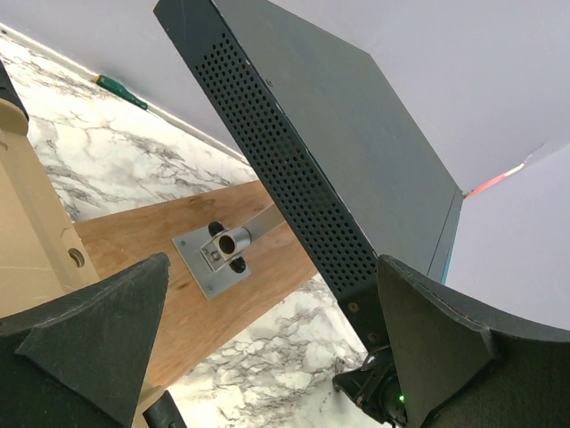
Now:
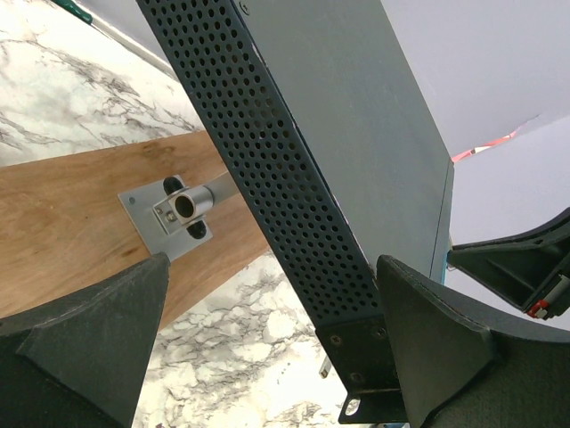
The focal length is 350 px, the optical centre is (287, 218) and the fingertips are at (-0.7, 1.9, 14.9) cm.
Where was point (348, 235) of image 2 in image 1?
[355, 227]
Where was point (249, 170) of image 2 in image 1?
[279, 185]
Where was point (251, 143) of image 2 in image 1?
[279, 166]
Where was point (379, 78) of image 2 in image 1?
[376, 123]
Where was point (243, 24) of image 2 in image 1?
[269, 92]
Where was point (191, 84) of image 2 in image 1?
[238, 133]
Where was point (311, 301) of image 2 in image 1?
[335, 284]
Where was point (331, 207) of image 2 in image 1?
[341, 208]
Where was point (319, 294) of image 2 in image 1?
[341, 278]
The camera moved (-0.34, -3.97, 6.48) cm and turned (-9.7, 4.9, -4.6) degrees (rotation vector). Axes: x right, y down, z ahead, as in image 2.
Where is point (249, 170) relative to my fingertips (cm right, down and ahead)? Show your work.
Match in image 1: (279, 185)
Lens distortion: small
With the camera's turn undone = (279, 185) rotated by (9.7, -4.9, 4.6) degrees = (253, 122)
Shift in y = 122 - 170 = -48 px
Pixels from centre = 122 - 218 = -96 px
Depth = (focal length · move down - pixels from centre · move ahead) / shift = (350 · (-3.97) - (-96) · 6.48) / (-48) = (-1389.5 - (-622.08)) / (-48) = -767.42 / (-48) = 16.0 cm
Right of the camera = (x - centre x) · depth / focal length = (249 - 287) · 16.0 / 350 = -1.7 cm
Down from the camera = (y - centre y) · depth / focal length = (170 - 218) · 16.0 / 350 = -2.2 cm
From the fingertips = (right, down, depth) - fingertips = (-1.7, -2.2, 16.0) - (-0.7, 1.9, 14.9) = (-1.0, -4.1, 1.1) cm
Between the fingers? no
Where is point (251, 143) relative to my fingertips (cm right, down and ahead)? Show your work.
Match in image 1: (279, 166)
Lens distortion: small
With the camera's turn undone = (279, 166) rotated by (9.7, -4.9, 4.6) degrees = (255, 101)
Shift in y = 101 - 143 = -42 px
Pixels from centre = 101 - 218 = -117 px
Depth = (focal length · move down - pixels from centre · move ahead) / shift = (350 · (-3.97) - (-117) · 6.48) / (-42) = (-1389.5 - (-758.16)) / (-42) = -631.34 / (-42) = 15.0 cm
Right of the camera = (x - centre x) · depth / focal length = (251 - 287) · 15.0 / 350 = -1.5 cm
Down from the camera = (y - centre y) · depth / focal length = (143 - 218) · 15.0 / 350 = -3.2 cm
From the fingertips = (right, down, depth) - fingertips = (-1.5, -3.2, 15.0) - (-0.7, 1.9, 14.9) = (-0.8, -5.1, 0.1) cm
Between the fingers? no
